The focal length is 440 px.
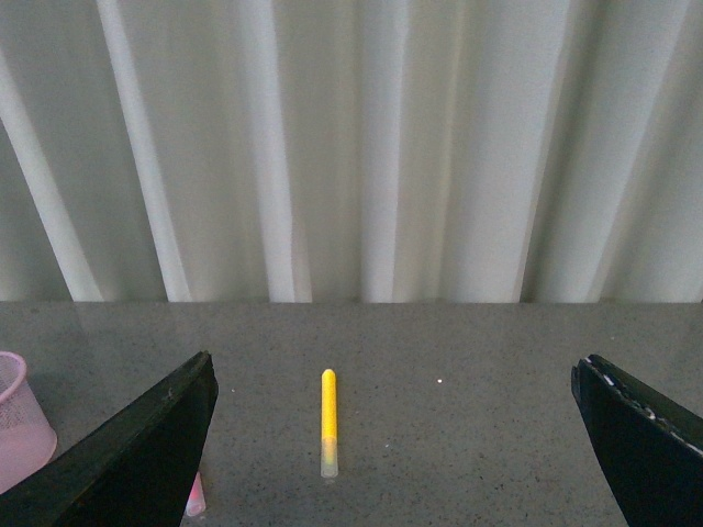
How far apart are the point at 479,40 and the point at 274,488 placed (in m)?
0.524

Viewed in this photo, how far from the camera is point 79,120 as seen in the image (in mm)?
564

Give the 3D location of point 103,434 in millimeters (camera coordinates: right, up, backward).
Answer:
(-41, -27, -72)

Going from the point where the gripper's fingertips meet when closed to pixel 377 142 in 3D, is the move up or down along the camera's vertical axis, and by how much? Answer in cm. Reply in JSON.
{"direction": "up", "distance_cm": 18.3}

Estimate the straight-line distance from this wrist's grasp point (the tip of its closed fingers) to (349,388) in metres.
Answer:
0.413

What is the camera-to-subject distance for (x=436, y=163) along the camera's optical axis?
592 mm

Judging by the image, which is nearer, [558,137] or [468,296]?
[558,137]

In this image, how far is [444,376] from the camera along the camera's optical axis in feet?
1.691

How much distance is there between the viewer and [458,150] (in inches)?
23.01

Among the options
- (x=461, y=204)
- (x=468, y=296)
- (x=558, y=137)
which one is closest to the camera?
(x=558, y=137)

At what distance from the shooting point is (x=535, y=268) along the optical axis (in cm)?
67.7

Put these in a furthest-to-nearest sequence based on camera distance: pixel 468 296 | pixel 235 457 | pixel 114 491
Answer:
pixel 468 296 → pixel 235 457 → pixel 114 491

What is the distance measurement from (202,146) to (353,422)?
393 millimetres

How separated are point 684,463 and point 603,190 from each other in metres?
0.580

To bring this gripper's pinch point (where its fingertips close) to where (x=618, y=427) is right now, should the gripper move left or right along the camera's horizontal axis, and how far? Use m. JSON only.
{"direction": "right", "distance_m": 0.044}

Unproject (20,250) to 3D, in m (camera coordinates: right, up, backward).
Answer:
(-0.515, 0.028, -0.673)

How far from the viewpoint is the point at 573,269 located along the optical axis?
2.099ft

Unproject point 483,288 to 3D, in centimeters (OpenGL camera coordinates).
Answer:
(20.1, -2.9, -66.6)

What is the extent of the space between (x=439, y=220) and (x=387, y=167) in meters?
0.134

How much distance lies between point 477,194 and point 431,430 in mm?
320

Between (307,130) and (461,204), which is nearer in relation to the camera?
(307,130)

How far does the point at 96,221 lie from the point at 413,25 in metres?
0.500

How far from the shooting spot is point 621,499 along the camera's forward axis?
8.5 cm

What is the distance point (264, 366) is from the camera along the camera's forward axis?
21.04 inches

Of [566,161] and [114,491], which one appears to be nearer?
[114,491]

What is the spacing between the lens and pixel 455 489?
1.274ft

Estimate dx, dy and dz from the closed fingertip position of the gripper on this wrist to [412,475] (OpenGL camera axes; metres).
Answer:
(0.048, -0.168, -0.300)
